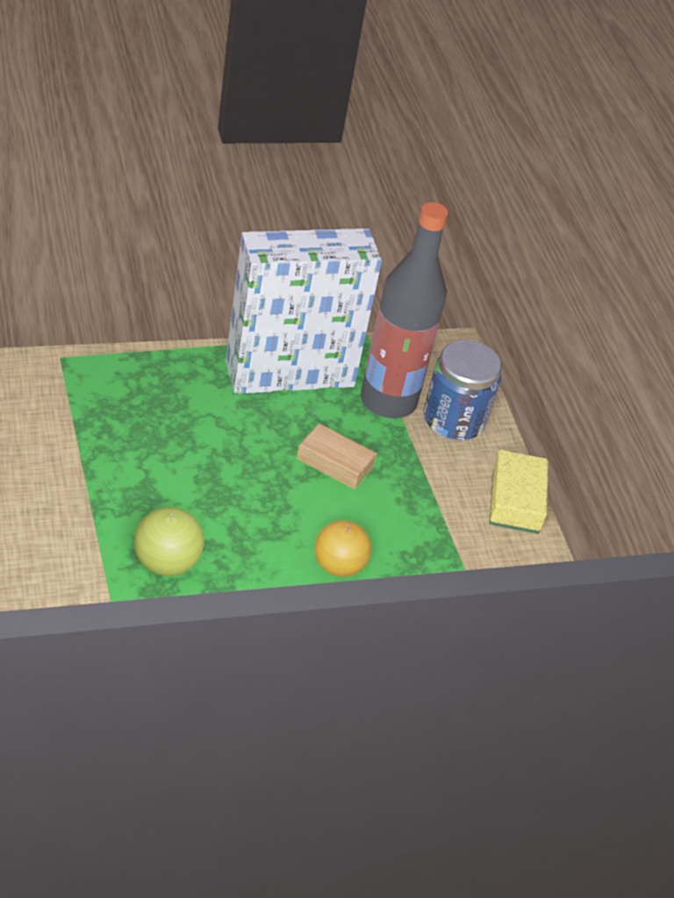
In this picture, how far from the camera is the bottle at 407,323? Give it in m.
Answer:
1.73 metres
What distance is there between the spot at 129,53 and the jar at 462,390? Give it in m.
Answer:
2.17 metres
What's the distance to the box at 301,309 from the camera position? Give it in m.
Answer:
1.75 metres
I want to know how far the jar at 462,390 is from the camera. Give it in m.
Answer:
1.78 metres
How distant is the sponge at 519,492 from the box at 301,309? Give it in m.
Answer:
0.34 metres
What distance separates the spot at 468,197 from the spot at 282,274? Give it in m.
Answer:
1.78 metres
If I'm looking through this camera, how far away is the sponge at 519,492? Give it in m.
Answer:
1.74 metres
